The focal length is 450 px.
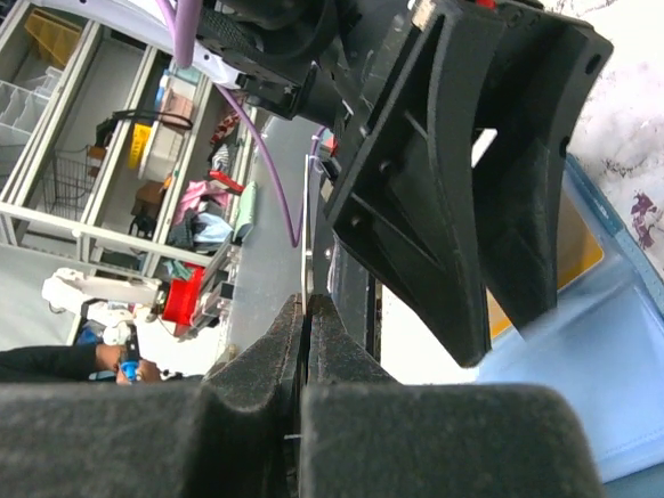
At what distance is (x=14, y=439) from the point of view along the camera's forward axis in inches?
1.24

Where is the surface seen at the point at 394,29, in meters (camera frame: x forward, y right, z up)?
(0.156, 0.022, 0.077)

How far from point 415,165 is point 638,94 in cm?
12.7

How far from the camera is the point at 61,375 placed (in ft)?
3.90

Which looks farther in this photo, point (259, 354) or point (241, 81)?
point (241, 81)

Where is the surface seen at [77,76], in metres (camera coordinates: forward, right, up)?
(2.255, -1.301, 0.879)

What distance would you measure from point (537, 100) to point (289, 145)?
65.4 cm

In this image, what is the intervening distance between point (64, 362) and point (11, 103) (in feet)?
5.00

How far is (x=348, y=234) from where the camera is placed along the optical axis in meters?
0.19

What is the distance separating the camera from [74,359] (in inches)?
48.65

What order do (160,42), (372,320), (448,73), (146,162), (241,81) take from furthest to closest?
(146,162)
(241,81)
(160,42)
(372,320)
(448,73)

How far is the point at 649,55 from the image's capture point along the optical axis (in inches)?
8.16

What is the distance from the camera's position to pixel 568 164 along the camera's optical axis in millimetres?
229

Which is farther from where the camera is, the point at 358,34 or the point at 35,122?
the point at 35,122

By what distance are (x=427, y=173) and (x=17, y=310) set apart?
8.992 ft

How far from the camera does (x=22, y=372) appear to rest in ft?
3.72

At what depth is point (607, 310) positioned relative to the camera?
0.636 feet

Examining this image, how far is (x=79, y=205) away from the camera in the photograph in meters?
2.21

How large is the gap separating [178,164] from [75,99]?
65.4cm

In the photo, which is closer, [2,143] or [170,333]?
[170,333]

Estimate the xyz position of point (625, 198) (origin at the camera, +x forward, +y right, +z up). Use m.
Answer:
(0.200, 0.133, 0.023)

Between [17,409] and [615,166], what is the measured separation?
0.791 ft

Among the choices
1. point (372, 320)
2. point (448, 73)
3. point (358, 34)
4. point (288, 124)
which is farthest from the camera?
point (288, 124)
